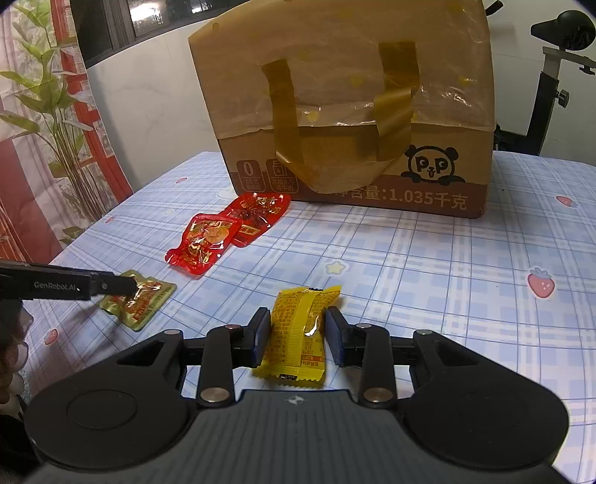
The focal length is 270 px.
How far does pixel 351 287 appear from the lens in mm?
192

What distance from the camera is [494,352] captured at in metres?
0.120

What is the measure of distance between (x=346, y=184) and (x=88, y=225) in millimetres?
838

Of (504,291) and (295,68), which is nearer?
(504,291)

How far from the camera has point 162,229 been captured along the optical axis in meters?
0.345

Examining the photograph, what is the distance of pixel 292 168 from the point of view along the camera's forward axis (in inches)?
10.18

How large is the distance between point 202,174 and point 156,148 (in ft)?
2.465

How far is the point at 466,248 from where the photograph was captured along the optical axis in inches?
7.55

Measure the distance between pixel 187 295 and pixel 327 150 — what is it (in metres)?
0.176

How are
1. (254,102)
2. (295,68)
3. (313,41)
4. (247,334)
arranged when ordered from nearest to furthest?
1. (247,334)
2. (313,41)
3. (295,68)
4. (254,102)

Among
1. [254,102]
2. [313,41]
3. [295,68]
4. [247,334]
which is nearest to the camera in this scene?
[247,334]

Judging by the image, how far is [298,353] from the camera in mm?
130

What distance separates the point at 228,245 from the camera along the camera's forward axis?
0.885 feet

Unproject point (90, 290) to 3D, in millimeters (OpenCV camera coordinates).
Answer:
(-156, 34, 168)

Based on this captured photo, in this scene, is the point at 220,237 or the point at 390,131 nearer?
the point at 390,131

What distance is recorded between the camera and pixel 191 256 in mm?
258

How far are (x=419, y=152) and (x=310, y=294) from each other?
5.94 inches

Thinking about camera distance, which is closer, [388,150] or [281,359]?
[281,359]

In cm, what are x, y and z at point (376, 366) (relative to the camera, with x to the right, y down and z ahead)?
(2.2, 3.3, 6.8)

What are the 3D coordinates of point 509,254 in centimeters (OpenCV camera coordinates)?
(16.9, 0.7, 17.2)

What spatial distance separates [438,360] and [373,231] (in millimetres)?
179

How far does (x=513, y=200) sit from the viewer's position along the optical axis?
22.6 cm

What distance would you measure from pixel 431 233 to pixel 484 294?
0.077 meters
